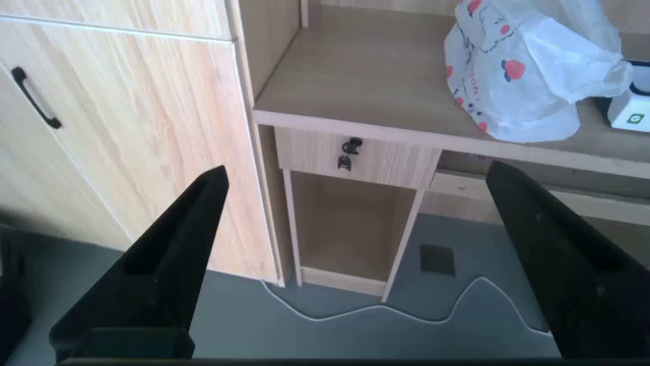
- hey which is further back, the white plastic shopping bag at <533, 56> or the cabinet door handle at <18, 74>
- My answer is the cabinet door handle.
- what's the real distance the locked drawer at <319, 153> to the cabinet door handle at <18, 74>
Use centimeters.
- About 51.2 centimeters apart.
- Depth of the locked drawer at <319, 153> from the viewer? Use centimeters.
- Roughly 58.1 centimeters from the viewpoint.
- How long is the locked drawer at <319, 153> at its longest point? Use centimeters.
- Roughly 27.2 centimeters at its longest.
